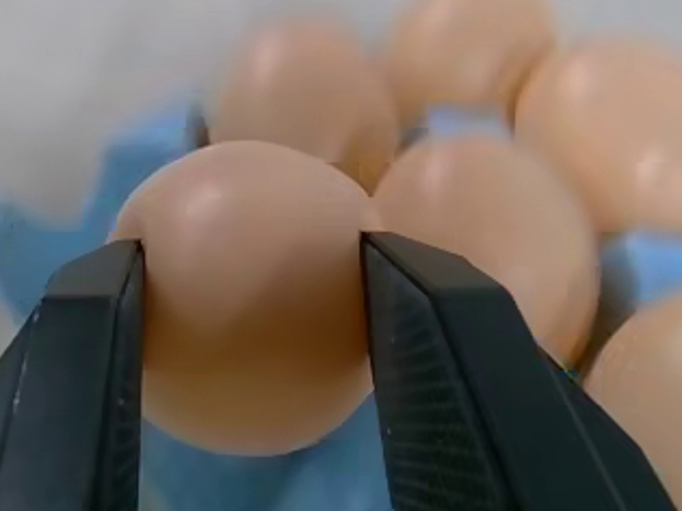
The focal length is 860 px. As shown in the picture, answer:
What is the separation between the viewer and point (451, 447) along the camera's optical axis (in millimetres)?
71

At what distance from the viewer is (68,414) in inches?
2.53

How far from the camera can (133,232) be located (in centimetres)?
10.0

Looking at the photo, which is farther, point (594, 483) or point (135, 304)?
point (135, 304)

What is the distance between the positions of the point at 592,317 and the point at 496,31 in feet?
0.243

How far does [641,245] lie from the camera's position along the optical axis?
153 millimetres

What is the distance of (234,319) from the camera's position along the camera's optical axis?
93 millimetres

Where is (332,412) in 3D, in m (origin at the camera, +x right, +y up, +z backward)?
(-0.001, -0.019, -0.105)

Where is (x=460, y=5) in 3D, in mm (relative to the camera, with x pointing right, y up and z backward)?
(26, 56, -193)

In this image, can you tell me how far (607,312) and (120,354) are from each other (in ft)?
0.321

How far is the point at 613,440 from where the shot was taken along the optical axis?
2.70 inches

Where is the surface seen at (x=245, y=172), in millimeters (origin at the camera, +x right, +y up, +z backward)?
(-11, 10, -101)

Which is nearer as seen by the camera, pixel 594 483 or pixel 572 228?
pixel 594 483

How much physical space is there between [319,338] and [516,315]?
0.026 meters

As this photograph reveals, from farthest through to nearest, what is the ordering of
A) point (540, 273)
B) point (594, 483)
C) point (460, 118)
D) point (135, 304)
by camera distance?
1. point (460, 118)
2. point (540, 273)
3. point (135, 304)
4. point (594, 483)

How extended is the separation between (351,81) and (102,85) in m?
0.082

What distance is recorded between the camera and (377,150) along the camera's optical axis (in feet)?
0.551

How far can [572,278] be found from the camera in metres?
0.139

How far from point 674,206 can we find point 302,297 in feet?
0.302

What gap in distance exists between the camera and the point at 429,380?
76 millimetres

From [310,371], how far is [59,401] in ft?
0.122

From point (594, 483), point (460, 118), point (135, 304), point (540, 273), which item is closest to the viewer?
point (594, 483)

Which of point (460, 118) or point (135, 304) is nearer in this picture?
point (135, 304)
